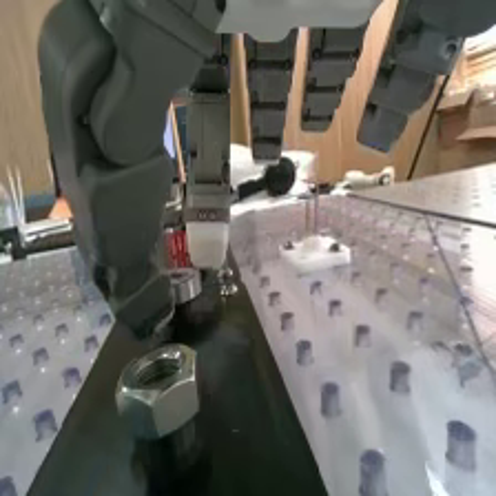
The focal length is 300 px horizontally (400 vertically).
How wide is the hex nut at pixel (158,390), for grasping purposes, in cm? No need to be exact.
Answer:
Around 2 cm across.
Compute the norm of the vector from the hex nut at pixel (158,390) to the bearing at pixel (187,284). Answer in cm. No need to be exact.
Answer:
~7 cm
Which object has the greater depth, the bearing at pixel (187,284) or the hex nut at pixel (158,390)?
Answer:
It would be the bearing.
